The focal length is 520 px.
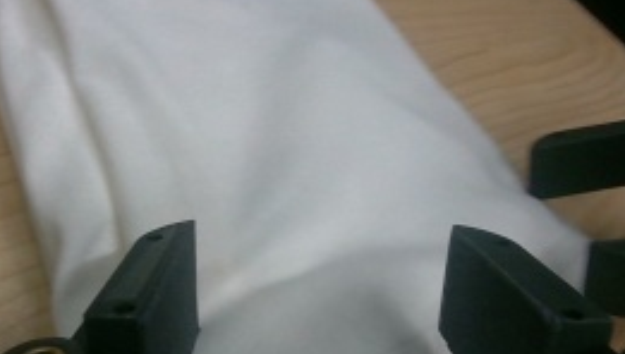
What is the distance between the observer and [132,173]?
0.100 metres

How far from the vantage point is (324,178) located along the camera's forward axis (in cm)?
13.5

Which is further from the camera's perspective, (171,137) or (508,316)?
(171,137)

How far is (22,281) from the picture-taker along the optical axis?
0.329 ft

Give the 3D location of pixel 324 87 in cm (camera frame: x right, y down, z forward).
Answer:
(0.3, -2.7, 16.3)

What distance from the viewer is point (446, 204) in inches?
6.31

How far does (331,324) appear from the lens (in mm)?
105

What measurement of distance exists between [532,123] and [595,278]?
14.6 cm

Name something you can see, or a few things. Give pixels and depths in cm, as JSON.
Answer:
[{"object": "cloth", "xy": [267, 149], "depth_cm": 13.8}]

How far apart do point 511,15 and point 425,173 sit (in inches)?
9.87

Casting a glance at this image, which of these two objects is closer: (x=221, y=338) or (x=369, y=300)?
(x=221, y=338)

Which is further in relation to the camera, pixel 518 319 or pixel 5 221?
pixel 5 221

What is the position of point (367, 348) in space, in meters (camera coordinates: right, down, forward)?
(0.011, 0.035, 0.104)

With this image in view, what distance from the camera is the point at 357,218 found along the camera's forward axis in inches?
5.21

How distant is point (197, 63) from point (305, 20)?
6.2 cm

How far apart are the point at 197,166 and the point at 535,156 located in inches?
5.17

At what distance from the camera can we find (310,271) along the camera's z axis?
0.378 feet

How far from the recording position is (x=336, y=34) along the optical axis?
0.193 meters
